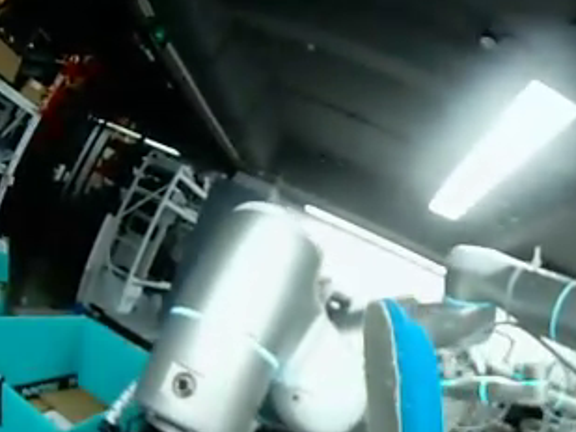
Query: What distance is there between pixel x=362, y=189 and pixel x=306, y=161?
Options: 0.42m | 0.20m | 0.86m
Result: 0.86m
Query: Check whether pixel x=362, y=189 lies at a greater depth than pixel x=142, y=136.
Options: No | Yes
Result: Yes
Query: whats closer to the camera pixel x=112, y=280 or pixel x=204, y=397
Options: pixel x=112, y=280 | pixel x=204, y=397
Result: pixel x=204, y=397
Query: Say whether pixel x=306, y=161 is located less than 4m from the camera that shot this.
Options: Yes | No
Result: No
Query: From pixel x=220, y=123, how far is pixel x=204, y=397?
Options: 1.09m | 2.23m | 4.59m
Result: 4.59m
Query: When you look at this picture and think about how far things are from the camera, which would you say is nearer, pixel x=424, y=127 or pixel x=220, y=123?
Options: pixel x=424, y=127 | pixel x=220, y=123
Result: pixel x=424, y=127
